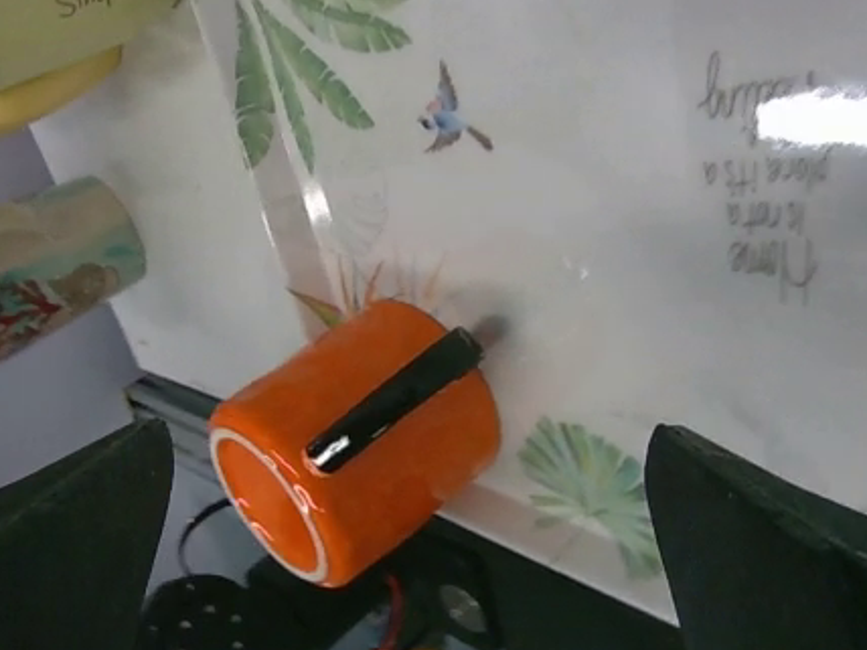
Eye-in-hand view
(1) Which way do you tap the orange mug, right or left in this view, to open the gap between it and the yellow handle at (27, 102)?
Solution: right
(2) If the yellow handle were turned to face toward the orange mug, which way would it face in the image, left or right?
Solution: right
